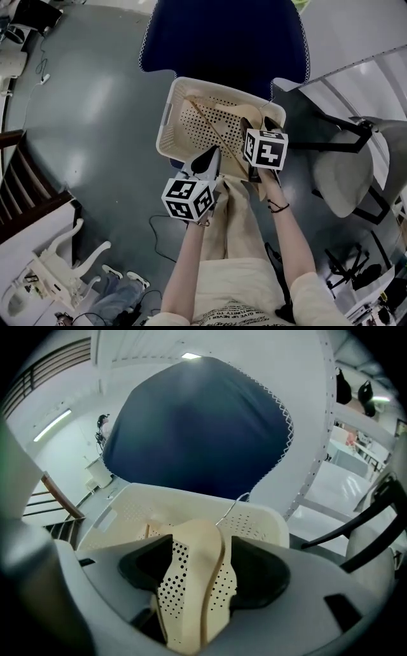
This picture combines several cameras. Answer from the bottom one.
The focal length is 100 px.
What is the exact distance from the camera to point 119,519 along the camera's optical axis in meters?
0.218

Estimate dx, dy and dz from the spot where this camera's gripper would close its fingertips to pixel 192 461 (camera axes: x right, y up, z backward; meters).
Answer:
(-0.015, 0.118, -0.101)

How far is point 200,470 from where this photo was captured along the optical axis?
0.216 metres

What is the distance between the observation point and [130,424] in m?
0.188

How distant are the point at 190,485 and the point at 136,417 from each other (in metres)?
0.225

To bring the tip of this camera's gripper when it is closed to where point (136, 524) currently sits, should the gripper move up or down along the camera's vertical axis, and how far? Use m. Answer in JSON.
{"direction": "down", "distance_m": 0.062}

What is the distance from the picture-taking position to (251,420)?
13.3cm

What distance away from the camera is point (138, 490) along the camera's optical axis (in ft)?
0.773

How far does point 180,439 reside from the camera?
0.186 m

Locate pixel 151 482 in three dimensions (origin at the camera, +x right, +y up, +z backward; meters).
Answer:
(-0.148, 0.024, -0.261)

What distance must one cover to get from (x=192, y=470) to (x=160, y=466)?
0.085m

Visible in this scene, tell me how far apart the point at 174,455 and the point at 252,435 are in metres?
0.167

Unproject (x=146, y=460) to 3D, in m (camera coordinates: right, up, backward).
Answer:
(-0.147, 0.079, -0.227)

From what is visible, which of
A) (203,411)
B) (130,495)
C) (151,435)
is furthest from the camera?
(130,495)

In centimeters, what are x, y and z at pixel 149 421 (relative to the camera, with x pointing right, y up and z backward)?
(-12.4, 16.0, -17.9)

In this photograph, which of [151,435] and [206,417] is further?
[151,435]

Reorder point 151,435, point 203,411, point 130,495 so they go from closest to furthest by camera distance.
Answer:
point 203,411 → point 151,435 → point 130,495

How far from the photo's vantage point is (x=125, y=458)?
0.748 feet

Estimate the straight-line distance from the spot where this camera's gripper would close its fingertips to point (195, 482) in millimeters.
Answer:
151

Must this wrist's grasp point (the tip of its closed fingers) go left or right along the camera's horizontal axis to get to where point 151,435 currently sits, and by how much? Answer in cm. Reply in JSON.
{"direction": "left", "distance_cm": 11.4}

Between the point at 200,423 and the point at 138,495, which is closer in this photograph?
the point at 200,423

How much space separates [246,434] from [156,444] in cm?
19.4

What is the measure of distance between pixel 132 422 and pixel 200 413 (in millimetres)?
185

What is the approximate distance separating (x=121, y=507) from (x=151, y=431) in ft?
0.716

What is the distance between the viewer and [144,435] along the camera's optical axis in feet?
0.643

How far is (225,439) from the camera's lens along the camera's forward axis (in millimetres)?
166

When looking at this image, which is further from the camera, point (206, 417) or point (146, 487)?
point (146, 487)
